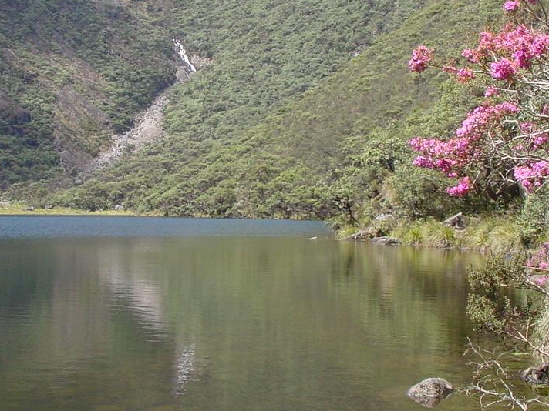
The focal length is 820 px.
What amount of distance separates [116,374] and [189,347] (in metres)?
3.35

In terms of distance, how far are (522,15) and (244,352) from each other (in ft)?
36.9

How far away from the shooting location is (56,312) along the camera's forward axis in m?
25.9

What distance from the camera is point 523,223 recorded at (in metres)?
35.7

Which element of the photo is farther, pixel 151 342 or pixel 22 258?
pixel 22 258

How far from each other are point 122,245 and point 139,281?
93.5 feet

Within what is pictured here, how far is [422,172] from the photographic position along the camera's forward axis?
56.7 m

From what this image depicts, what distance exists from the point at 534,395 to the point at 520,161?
7.74 meters

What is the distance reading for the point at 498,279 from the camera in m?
20.4

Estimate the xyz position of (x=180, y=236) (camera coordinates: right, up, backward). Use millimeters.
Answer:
(-9113, -3019, -79852)

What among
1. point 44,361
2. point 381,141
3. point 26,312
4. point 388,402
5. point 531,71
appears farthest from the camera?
point 381,141

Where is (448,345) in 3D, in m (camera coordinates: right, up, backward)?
(4.19, -3.37, -20.31)

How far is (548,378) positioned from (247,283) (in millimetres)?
20124

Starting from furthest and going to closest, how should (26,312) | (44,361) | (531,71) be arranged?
1. (26,312)
2. (44,361)
3. (531,71)

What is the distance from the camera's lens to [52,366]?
1777 cm

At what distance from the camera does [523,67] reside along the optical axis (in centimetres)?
971

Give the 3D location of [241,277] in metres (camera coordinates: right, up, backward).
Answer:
(-1.50, -3.26, -37.55)

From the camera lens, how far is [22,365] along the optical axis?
17.9m

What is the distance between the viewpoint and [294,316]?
82.8 feet

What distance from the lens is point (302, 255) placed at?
167 ft

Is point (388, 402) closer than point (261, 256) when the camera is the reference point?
Yes

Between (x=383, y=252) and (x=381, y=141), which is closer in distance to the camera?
(x=383, y=252)

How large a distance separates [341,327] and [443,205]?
38935 millimetres
